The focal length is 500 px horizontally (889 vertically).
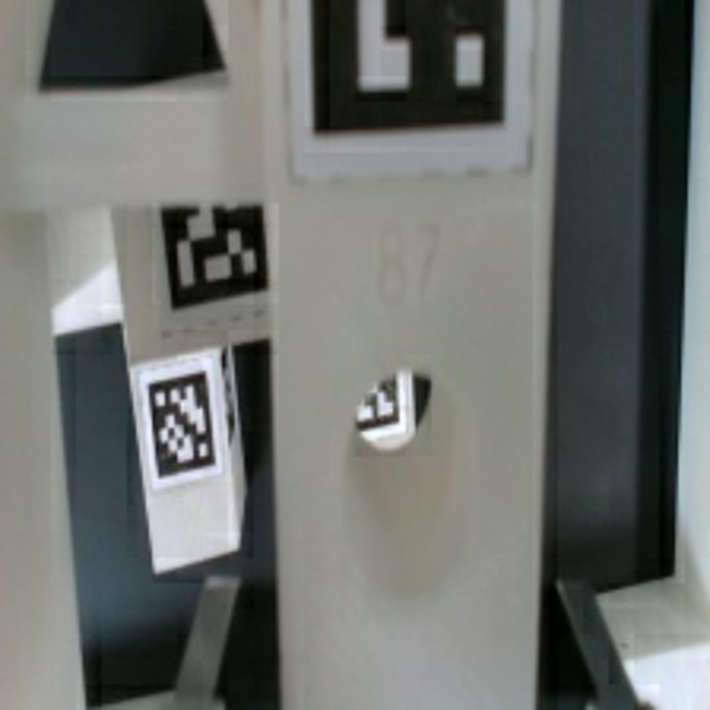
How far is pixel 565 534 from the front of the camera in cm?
22.9

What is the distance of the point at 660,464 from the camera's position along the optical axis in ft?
0.750

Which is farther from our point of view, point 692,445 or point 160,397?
point 692,445

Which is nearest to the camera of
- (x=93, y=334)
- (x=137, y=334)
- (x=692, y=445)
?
(x=137, y=334)

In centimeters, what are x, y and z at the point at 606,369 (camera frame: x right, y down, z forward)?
(10.8, 0.5, 22.0)

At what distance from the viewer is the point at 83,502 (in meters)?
0.208

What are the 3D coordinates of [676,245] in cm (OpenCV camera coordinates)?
(13.5, -2.5, 21.4)

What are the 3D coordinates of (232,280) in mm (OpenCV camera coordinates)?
(-27, -8, 105)

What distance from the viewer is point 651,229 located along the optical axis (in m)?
0.212

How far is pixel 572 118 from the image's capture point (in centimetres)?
20.3

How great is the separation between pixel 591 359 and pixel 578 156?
50mm

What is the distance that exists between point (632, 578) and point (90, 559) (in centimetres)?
24.3

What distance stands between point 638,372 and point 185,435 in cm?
19.0

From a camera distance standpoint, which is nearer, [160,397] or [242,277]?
[242,277]

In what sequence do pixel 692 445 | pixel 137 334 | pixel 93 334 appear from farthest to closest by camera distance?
1. pixel 692 445
2. pixel 93 334
3. pixel 137 334

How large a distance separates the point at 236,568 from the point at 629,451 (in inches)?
6.98

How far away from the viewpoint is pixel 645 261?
0.214m

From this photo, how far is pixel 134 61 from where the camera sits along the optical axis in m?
0.187

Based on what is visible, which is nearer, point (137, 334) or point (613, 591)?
point (137, 334)

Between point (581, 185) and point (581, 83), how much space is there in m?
0.023

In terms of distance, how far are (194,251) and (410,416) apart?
98 millimetres

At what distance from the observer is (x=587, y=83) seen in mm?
202

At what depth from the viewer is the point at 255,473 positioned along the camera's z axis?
8.35 inches
